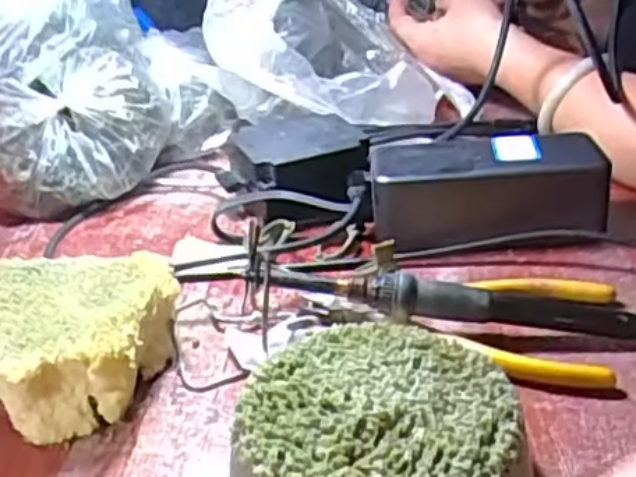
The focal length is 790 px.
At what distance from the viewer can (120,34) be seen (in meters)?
0.616

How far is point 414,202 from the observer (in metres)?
0.458

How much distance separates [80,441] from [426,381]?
155 millimetres

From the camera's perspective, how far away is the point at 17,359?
329mm

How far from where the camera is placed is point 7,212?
544 millimetres

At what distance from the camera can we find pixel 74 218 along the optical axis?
0.542 metres

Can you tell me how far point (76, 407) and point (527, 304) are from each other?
21.3cm

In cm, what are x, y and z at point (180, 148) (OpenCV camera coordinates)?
(-10.6, -7.0, 60.7)

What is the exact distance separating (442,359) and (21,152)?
1.152 feet

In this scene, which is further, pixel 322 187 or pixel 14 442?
pixel 322 187

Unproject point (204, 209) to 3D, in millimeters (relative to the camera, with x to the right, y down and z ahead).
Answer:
(-79, -20, 543)

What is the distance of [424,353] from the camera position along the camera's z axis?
308 millimetres

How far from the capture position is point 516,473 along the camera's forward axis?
269 millimetres

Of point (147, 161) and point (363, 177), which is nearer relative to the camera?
point (363, 177)

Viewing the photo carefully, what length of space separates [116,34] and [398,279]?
1.164 ft

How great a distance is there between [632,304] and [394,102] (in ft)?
0.755

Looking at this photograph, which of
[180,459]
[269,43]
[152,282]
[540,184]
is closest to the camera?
[180,459]

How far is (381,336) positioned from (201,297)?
0.155 meters

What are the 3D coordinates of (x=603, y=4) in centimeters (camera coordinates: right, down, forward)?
(29.0, -23.8, 82.0)

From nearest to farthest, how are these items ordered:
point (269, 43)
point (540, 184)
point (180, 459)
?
1. point (180, 459)
2. point (540, 184)
3. point (269, 43)

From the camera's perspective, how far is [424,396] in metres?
0.286

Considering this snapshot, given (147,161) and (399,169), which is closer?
(399,169)

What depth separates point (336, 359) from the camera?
0.309 metres
